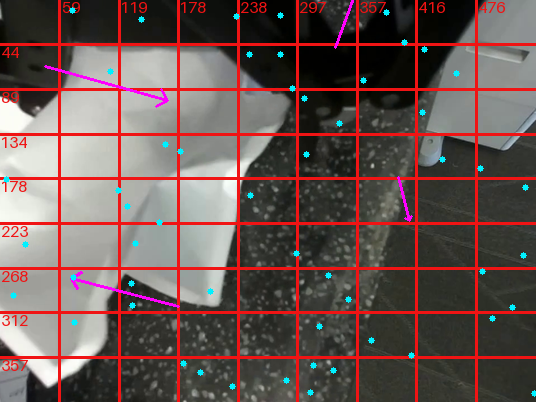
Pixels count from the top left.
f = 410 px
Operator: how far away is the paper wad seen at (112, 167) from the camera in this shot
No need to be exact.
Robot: Roughly 12 cm from the viewpoint.
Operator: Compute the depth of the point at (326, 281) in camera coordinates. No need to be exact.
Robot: Close to 15 cm.
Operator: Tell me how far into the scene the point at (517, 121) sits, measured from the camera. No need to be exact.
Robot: It's roughly 87 cm from the lens.
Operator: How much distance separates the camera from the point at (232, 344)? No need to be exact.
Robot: Around 15 cm.
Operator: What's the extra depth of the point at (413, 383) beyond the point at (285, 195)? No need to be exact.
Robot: I'd say 72 cm.
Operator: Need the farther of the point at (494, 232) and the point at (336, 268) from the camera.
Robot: The point at (494, 232) is deeper.
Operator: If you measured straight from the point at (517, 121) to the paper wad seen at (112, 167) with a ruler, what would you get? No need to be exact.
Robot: Looks like 97 cm.
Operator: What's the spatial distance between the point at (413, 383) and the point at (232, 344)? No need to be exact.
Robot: That's roughly 88 cm.
